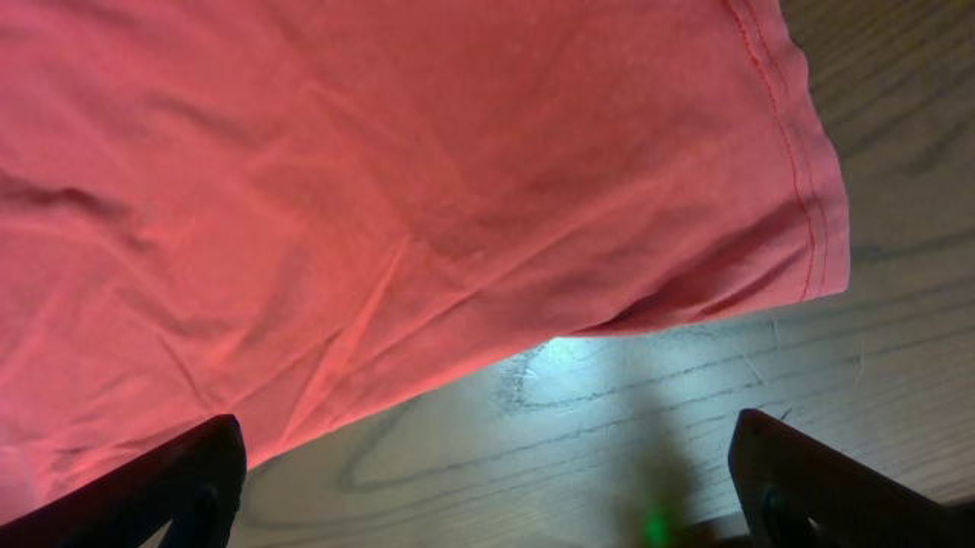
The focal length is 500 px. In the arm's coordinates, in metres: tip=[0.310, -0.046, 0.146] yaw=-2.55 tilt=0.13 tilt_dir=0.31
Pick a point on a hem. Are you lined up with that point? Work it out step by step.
Hem: pixel (812, 198)
Going straight down, the gripper lands at: (524, 220)
Gap right in the picture ≈ 0.127 m
Gap up in the picture ≈ 0.016 m
Picture right, in the arm's axes = (cos(yaw), sin(yaw)) = (cos(-2.55), sin(-2.55)) = (-0.830, -0.558)
Picture up, in the arm's axes = (-sin(yaw), cos(yaw)) = (0.558, -0.830)
Move = gap right × picture right + gap up × picture up = 0.127 × (-0.830, -0.558) + 0.016 × (0.558, -0.830) = (-0.096, -0.084) m
Target = tip + move = (0.310, -0.046) + (-0.096, -0.084) = (0.214, -0.130) m
Length of the move = √((-0.096)² + (-0.084)²) = 0.128 m
Lined up (within 0.02 m)? 0.128 ≥ 0.02, so no
